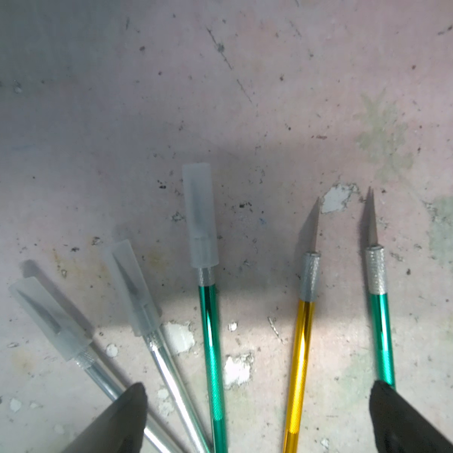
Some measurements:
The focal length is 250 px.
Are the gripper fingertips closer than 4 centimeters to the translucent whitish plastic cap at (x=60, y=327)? nope
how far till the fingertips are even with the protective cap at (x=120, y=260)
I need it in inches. I'd say 1.3 inches.
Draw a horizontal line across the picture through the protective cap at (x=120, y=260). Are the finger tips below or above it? The finger tips appear below the protective cap at (x=120, y=260) in the picture.
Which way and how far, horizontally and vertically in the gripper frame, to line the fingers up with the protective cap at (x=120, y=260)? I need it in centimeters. Shift 5.9 centimeters left and 3.1 centimeters up.
